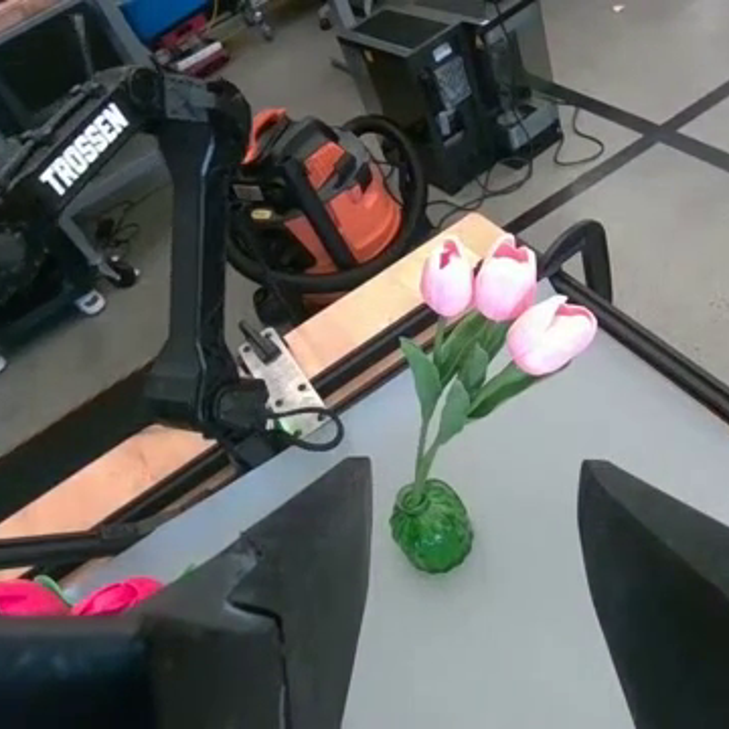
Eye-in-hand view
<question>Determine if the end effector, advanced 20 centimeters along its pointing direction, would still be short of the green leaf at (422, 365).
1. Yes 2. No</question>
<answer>1. Yes</answer>
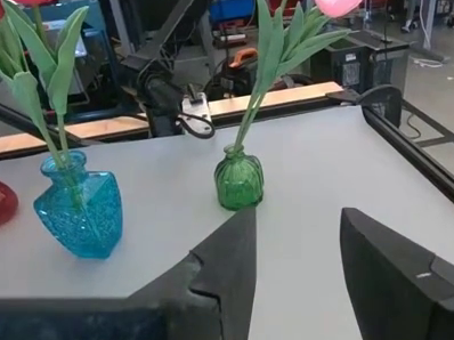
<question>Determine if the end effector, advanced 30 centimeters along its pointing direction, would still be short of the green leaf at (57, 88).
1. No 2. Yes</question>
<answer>1. No</answer>
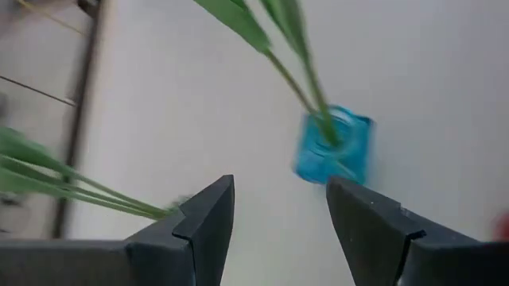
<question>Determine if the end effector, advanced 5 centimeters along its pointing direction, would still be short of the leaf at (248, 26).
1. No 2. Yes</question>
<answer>2. Yes</answer>
